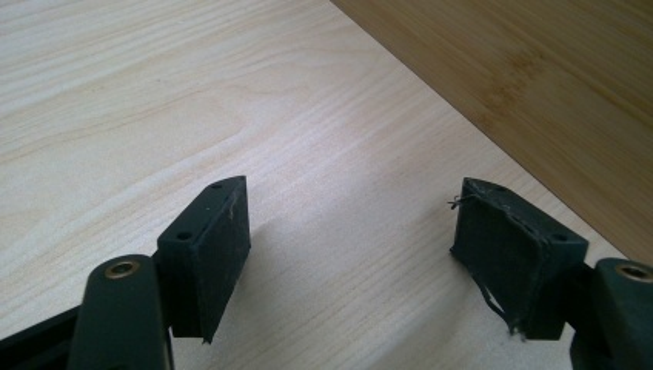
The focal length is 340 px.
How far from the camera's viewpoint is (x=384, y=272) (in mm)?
100

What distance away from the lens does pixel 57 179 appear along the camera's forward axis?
116mm

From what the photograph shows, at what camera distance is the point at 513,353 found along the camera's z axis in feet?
0.293

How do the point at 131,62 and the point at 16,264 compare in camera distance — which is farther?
the point at 131,62

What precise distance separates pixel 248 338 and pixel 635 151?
11.3cm

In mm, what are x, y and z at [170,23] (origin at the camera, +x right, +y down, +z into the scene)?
(-75, -77, 159)

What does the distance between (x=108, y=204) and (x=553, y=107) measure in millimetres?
144

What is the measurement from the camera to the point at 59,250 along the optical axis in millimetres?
103

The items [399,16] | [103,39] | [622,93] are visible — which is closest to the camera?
[622,93]

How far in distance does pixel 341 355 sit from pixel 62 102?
144 millimetres

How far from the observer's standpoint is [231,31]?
156 mm

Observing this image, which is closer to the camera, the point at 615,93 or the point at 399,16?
the point at 615,93

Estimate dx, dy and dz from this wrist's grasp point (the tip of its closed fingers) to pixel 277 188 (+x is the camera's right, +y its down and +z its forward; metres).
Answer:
(-0.026, -0.006, 0.001)

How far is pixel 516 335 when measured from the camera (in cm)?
9.2

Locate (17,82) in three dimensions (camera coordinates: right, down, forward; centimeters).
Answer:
(-13.0, -4.3, 14.0)

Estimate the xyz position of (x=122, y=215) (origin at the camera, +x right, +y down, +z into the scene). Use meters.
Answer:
(-0.067, 0.010, 0.109)

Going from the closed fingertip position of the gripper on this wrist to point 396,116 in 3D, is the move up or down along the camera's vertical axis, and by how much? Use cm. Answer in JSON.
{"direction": "up", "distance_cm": 3.4}

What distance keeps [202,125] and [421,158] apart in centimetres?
8.3

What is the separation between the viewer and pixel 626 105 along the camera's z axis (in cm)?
8.2

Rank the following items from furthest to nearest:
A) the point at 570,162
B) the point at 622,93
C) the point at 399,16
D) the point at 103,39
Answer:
the point at 103,39 > the point at 399,16 > the point at 570,162 > the point at 622,93

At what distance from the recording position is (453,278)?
3.91 inches

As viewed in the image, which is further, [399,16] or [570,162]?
[399,16]

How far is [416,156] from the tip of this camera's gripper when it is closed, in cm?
3.0

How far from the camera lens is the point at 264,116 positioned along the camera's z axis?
0.130 meters

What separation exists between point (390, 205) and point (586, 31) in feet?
0.224

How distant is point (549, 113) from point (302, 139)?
80 millimetres

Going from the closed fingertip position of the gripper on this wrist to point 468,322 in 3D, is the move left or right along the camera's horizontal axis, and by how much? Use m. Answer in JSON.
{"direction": "right", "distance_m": 0.030}
